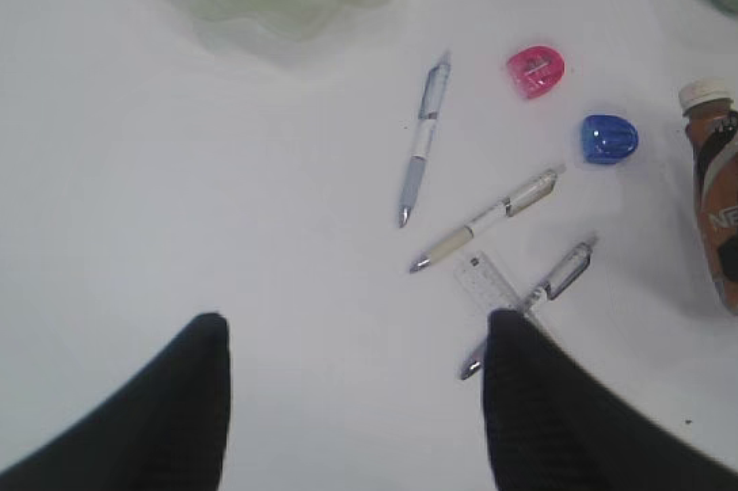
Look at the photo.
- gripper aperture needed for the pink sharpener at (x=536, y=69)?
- 1.6 in
